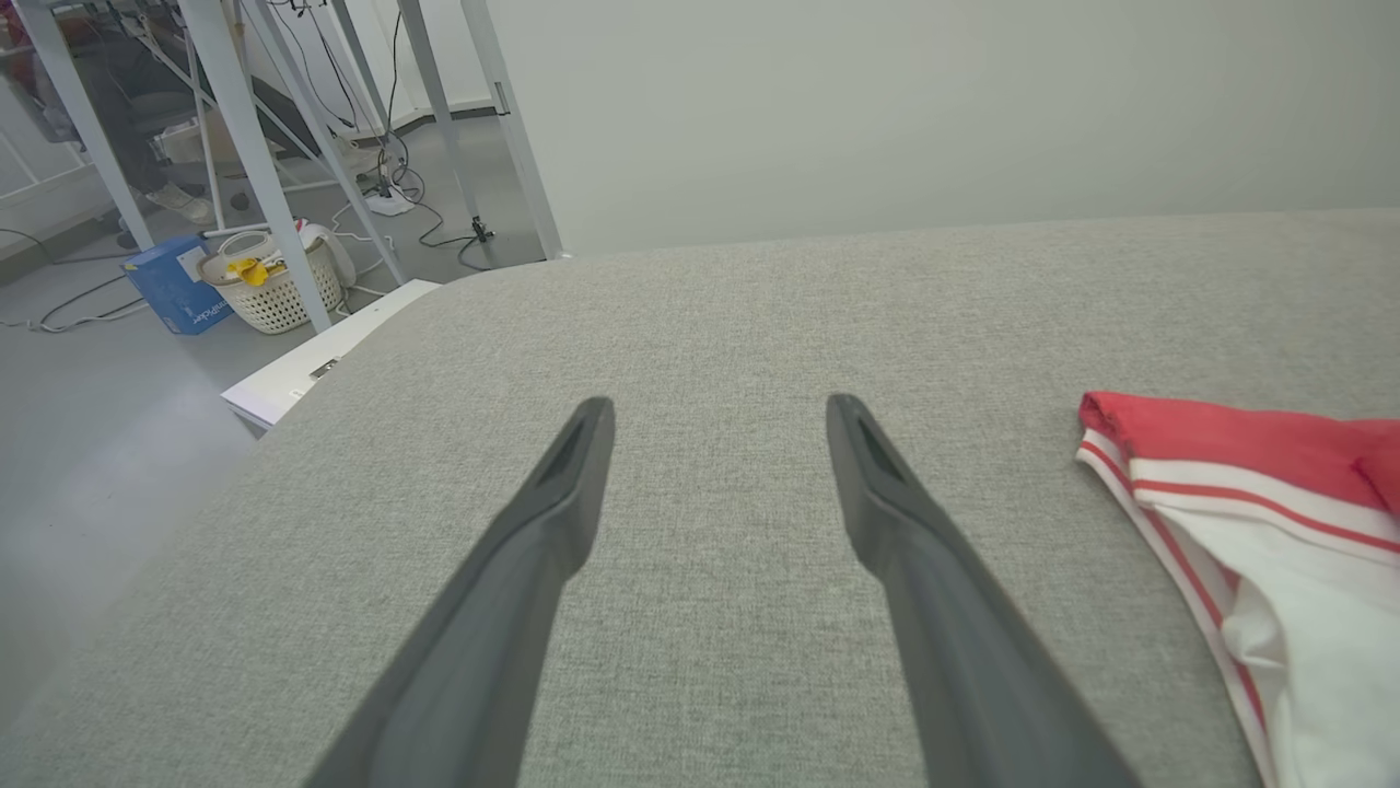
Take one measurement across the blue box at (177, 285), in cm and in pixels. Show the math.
True span ≈ 20.6 cm
Edge pixels: (159, 245), (199, 331)
Span in pixels = sqrt((199 - 159)^2 + (331 - 245)^2) = 95 px
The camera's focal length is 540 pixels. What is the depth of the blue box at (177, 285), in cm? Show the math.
Depth = focal length * true span / span in pixels = 540 * 20.6 / 95 = 117.1 cm
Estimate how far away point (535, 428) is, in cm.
25.3
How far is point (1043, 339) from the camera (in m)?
0.24
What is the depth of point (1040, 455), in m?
0.20
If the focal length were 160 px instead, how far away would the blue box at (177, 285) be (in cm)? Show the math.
Depth = focal length * true span / span in pixels = 160 * 20.6 / 95 = 34.7 cm
